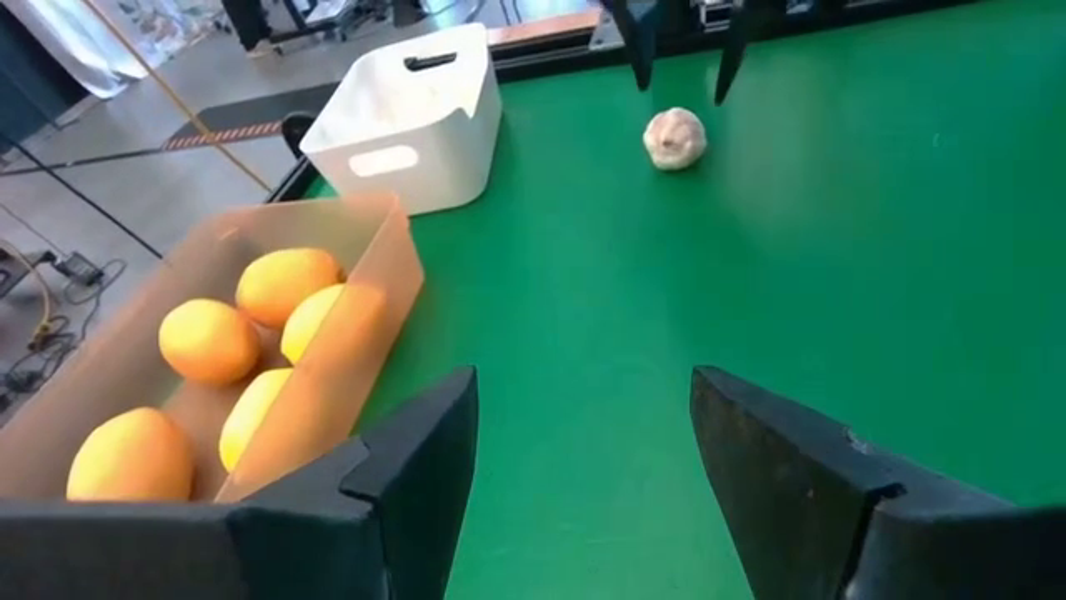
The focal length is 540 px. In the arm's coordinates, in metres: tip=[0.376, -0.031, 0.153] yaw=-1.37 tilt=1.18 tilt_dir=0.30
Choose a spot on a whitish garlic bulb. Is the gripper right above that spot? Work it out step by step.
Whitish garlic bulb: pixel (675, 139)
Where the gripper would land: below the picture
Offset right in the picture ≈ 0.064 m
Offset up in the picture ≈ 0.300 m
Picture right, in the arm's axes = (cos(yaw), sin(yaw)) = (cos(-1.37), sin(-1.37)) = (0.199, -0.980)
Picture up, in the arm's axes = (-sin(yaw), cos(yaw)) = (0.980, 0.199)
Move = offset right * picture right + offset up * picture up = 0.064 * (0.199, -0.980) + 0.300 * (0.980, 0.199) = (0.307, -0.003) m
New position = tip + move = (0.376, -0.031) + (0.307, -0.003) = (0.683, -0.034) m
Length of the move = sqrt(0.307^2 + (-0.003)^2) = 0.307 m
Lined up (within 0.02 m)? 0.307 >= 0.02, so no
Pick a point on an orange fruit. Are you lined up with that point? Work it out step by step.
Orange fruit: pixel (209, 339)
Where the gripper would land: below the picture
Offset right in the picture ≈ -0.259 m
Offset up in the picture ≈ 0.174 m
Picture right, in the arm's axes = (cos(yaw), sin(yaw)) = (cos(-1.37), sin(-1.37)) = (0.199, -0.980)
Picture up, in the arm's axes = (-sin(yaw), cos(yaw)) = (0.980, 0.199)
Move = offset right * picture right + offset up * picture up = -0.259 * (0.199, -0.980) + 0.174 * (0.980, 0.199) = (0.119, 0.288) m
New position = tip + move = (0.376, -0.031) + (0.119, 0.288) = (0.495, 0.257) m
Length of the move = sqrt(0.119^2 + 0.288^2) = 0.312 m
Lined up (within 0.02 m)? 0.312 >= 0.02, so no
